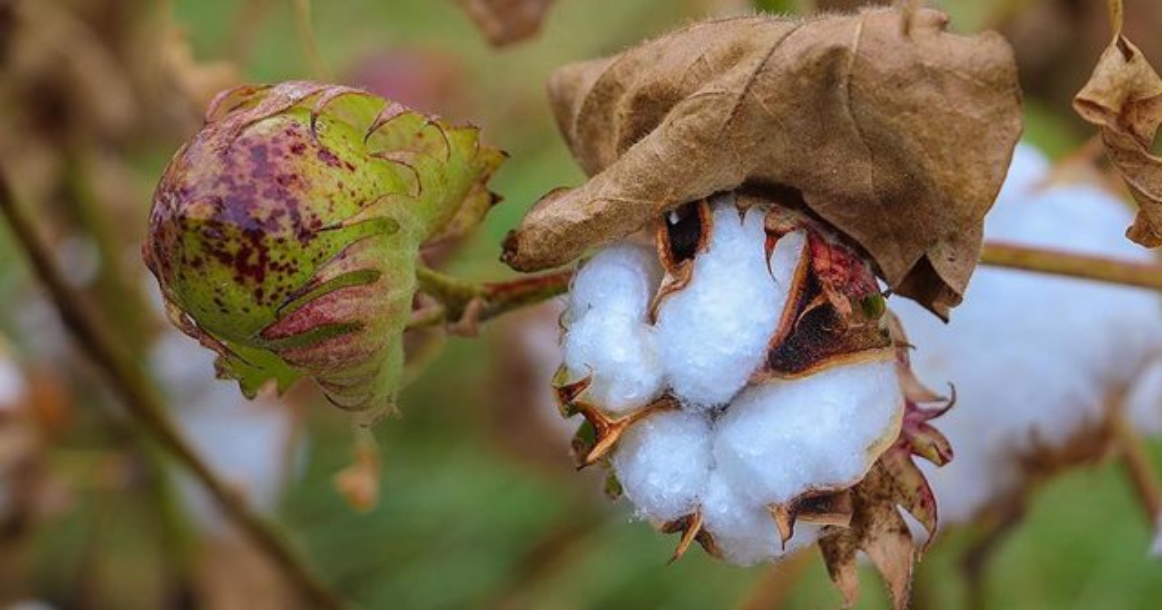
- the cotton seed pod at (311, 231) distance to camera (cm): 39.7
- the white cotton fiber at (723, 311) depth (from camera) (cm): 40.7
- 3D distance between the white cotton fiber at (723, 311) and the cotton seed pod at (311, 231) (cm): 6.1
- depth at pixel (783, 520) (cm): 40.6
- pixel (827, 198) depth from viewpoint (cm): 41.5
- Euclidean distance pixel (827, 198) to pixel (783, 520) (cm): 4.8
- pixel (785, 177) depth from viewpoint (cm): 41.5
